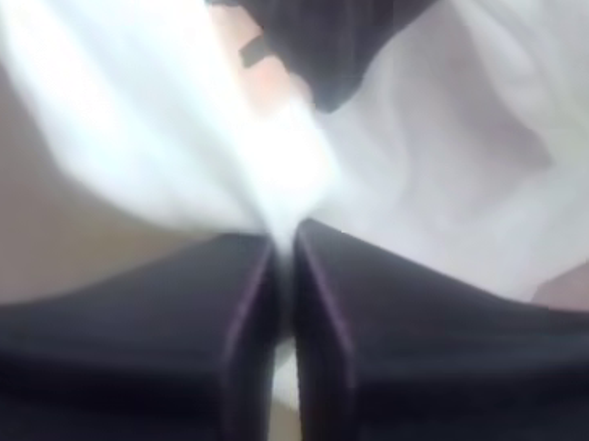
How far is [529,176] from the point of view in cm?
15.8

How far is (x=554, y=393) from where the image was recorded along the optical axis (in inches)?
1.65

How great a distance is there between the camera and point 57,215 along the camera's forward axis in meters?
0.287

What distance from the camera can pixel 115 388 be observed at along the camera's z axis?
40 mm

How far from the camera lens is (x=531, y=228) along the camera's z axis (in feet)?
0.535

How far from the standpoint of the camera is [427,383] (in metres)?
0.041

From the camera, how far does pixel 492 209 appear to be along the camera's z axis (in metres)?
0.162

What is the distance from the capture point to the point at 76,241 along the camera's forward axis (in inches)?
11.19

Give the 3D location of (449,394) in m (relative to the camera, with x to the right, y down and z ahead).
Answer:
(0.012, 0.014, 0.041)

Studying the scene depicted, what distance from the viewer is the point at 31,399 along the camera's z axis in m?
0.041
